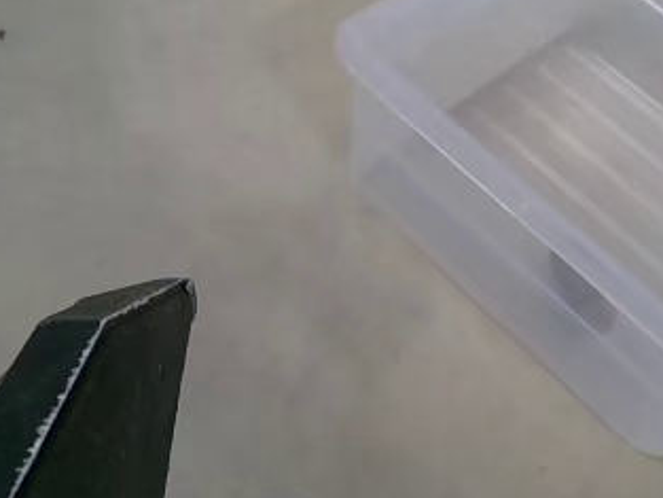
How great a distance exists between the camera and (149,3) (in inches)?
8.60

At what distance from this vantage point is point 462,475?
0.534 ft

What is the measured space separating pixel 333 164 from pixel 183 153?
35mm

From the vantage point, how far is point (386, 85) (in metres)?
0.166

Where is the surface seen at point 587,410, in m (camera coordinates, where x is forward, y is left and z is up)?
(0.173, -0.053, -0.034)

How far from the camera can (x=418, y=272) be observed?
0.187 m

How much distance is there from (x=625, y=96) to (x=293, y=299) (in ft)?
0.369

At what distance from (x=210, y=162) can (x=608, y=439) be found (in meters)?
0.106

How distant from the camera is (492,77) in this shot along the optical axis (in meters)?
0.222

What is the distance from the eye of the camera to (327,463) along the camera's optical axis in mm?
160

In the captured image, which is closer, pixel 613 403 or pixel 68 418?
pixel 68 418

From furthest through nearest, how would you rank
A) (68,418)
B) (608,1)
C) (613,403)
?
(608,1)
(613,403)
(68,418)

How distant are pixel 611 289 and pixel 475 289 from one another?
0.136 feet

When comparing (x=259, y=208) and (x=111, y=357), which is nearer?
(x=111, y=357)

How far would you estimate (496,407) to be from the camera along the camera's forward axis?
17.2cm

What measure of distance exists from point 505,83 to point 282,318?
0.306ft

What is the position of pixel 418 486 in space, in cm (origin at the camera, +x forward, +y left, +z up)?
(16.0, -1.6, -4.5)

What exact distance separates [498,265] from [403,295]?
0.022 metres

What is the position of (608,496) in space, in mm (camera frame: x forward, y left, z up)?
(163, -54, -49)

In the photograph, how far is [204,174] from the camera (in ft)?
0.631

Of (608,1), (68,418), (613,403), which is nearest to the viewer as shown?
(68,418)

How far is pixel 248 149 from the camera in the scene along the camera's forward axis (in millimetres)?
198

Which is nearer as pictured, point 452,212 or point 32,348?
point 32,348
